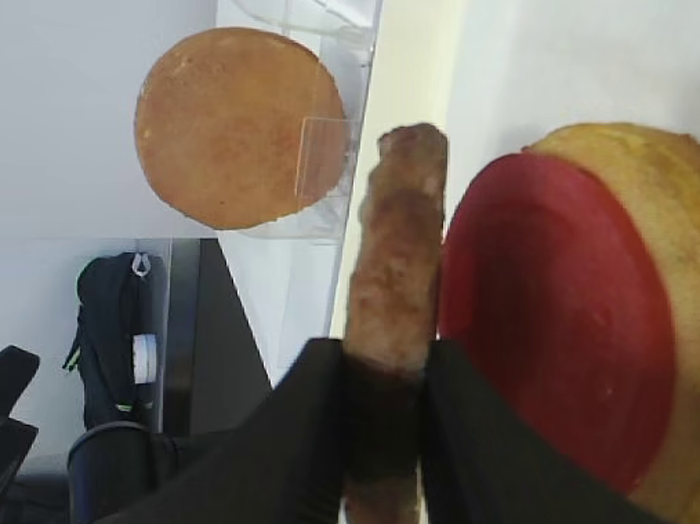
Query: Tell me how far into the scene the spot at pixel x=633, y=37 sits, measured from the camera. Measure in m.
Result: Maybe 0.154 metres.
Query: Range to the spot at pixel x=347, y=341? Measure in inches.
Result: Looks like 4.4 inches.
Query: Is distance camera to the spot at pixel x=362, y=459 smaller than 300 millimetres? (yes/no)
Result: yes
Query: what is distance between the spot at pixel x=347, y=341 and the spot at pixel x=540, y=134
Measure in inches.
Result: Approximately 4.2 inches.
